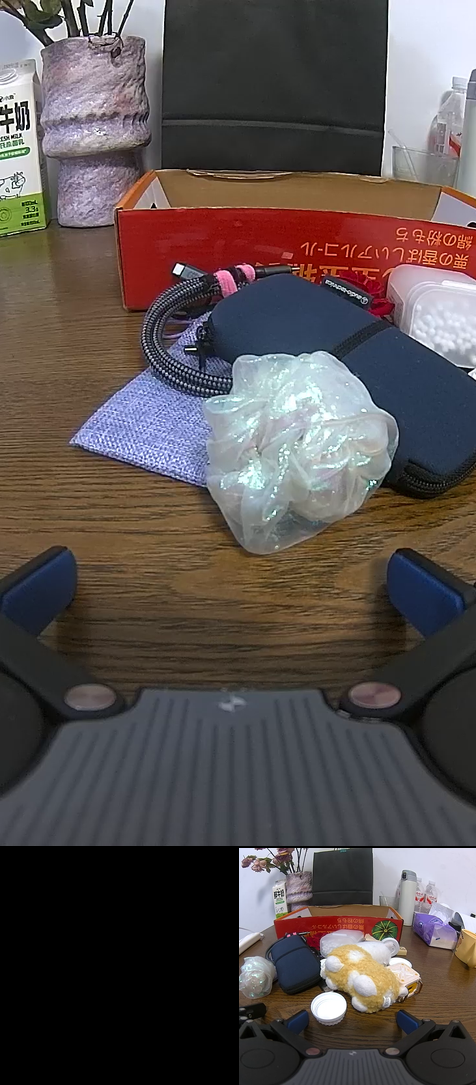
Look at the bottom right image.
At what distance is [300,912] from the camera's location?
45.1 cm

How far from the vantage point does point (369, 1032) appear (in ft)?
0.453

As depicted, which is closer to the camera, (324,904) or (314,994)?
(314,994)

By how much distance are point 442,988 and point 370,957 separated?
14.0cm

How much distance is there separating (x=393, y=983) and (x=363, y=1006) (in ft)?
0.139

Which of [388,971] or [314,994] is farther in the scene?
[314,994]

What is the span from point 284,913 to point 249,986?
575 millimetres

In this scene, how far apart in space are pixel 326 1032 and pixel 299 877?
24.30 inches

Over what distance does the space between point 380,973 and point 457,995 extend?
6.30 inches

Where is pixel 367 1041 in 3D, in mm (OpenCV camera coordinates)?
(11, 79, 129)

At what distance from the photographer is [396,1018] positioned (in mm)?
146

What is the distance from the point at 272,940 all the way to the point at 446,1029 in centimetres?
48.2

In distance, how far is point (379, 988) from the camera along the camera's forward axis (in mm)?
139

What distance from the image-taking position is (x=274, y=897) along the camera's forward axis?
527 millimetres

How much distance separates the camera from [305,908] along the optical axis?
0.476m

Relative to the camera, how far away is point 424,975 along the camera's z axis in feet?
0.754

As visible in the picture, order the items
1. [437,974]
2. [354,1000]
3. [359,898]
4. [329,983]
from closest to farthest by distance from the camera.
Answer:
1. [354,1000]
2. [329,983]
3. [437,974]
4. [359,898]

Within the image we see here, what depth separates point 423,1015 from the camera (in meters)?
0.157

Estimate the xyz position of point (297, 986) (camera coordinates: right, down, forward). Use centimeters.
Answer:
(-8.4, 2.7, 17.4)

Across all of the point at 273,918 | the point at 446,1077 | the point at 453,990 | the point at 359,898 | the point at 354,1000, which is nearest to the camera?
the point at 446,1077

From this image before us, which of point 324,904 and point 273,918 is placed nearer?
point 324,904

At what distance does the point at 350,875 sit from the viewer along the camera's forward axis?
45.8 cm

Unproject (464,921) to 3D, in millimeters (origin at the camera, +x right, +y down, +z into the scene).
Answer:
(506, -229, 471)
